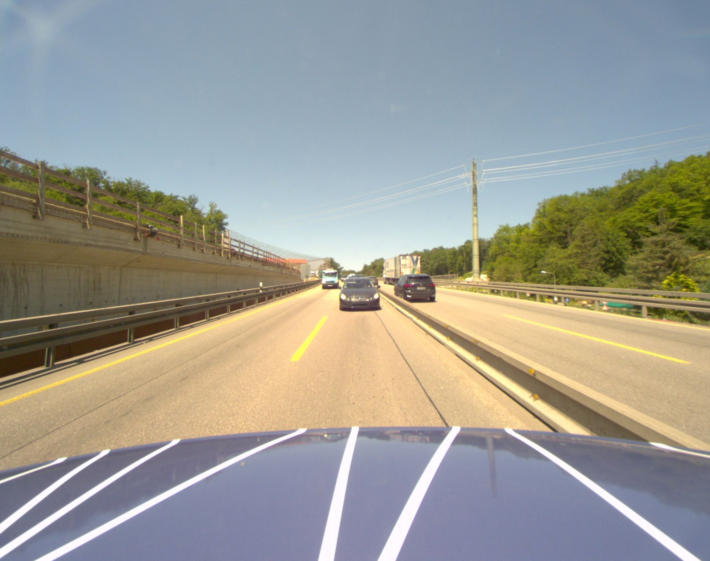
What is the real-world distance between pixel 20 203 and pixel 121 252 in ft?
12.7

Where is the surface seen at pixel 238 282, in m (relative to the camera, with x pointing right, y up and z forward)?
(-10.89, -0.18, 27.97)

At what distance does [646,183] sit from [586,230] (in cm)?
2078

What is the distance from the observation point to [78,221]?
10127mm

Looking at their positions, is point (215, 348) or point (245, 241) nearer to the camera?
point (215, 348)

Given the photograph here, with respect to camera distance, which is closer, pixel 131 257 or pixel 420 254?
pixel 131 257

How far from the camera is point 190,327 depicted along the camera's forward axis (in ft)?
37.3

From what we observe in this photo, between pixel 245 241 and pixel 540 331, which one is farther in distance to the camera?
pixel 245 241

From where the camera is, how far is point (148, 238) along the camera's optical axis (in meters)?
13.5

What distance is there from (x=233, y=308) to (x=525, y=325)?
42.9 feet

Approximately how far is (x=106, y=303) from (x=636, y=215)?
85.4 m

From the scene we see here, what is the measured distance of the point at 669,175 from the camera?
67.0 m

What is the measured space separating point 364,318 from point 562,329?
635 cm

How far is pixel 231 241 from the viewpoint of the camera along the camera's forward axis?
22.9m

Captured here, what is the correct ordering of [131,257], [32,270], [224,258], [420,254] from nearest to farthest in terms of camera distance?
[32,270] → [131,257] → [224,258] → [420,254]

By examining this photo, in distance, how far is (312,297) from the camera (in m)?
23.6

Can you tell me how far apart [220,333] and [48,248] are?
595cm

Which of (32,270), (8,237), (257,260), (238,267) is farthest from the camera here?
(257,260)

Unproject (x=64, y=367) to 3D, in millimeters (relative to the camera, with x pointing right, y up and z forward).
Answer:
(-6203, -1856, 6396)

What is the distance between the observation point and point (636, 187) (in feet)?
221

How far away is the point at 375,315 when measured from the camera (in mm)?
12231

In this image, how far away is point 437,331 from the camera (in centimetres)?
695

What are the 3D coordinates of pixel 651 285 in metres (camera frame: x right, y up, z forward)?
(30.69, -0.54, 30.86)
